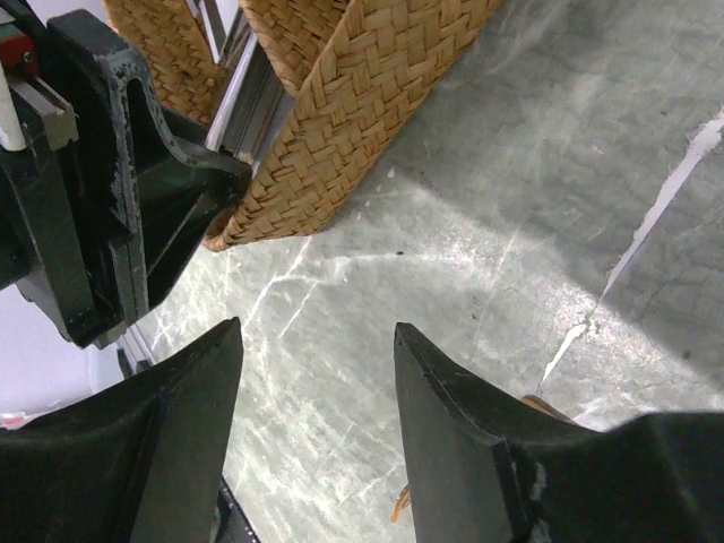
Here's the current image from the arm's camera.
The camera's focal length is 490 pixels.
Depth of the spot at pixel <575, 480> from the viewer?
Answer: The camera's distance to the spot at pixel <575, 480> comes out to 0.043 metres.
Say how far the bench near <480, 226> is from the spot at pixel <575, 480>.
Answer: The bench near <480, 226> and the spot at pixel <575, 480> are 0.156 metres apart.
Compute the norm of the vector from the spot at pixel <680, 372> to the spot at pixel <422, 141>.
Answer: The segment joining the spot at pixel <680, 372> and the spot at pixel <422, 141> has a length of 0.123 metres.
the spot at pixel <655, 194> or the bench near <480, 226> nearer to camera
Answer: Looking at the spot at pixel <655, 194> and the bench near <480, 226>, the camera sits closer to the spot at pixel <655, 194>.
